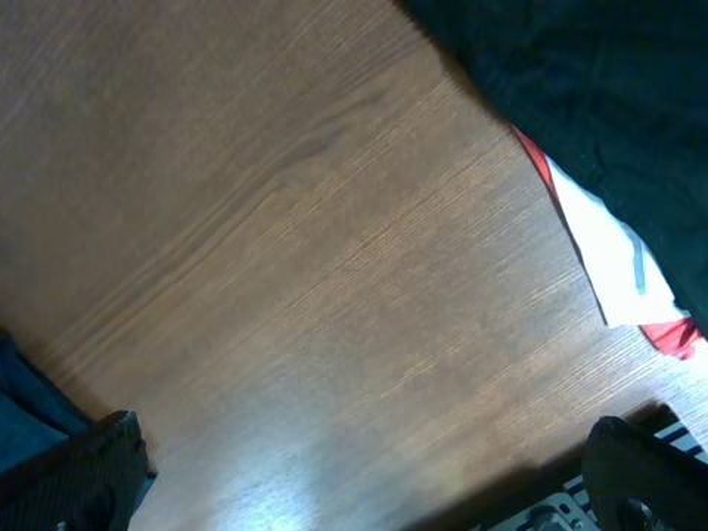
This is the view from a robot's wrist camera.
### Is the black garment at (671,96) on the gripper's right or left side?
right

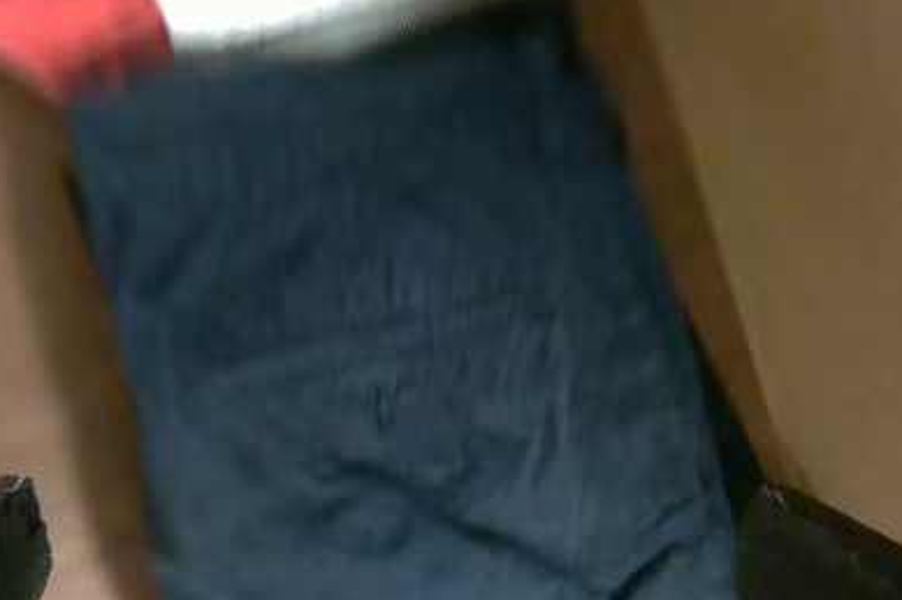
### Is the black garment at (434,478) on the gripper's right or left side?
right

